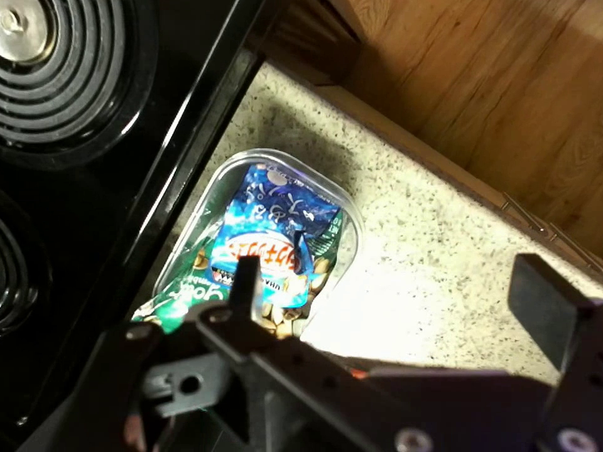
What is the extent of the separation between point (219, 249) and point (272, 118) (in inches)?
5.11

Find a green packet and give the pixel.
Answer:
(184, 306)

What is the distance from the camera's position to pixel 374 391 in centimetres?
8.1

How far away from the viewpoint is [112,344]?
0.342 ft

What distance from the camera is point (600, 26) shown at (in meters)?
1.062

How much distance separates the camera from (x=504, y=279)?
414mm

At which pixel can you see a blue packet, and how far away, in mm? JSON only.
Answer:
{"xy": [277, 210], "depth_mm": 350}

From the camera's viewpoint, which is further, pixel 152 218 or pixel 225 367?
pixel 152 218

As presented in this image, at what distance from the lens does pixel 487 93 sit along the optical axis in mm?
1145

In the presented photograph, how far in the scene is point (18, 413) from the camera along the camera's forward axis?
0.488 meters

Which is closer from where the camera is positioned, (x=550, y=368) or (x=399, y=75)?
(x=550, y=368)

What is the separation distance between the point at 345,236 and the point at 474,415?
1.129ft

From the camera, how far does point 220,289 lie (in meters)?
0.373

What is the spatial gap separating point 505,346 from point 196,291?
289 mm

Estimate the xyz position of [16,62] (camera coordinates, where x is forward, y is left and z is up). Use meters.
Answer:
(0.375, 0.231, 0.133)

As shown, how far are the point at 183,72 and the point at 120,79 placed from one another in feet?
0.166

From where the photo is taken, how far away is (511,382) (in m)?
0.095

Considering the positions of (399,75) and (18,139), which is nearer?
(18,139)

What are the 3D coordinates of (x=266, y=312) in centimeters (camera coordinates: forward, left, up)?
(37.2, 2.8, -7.0)
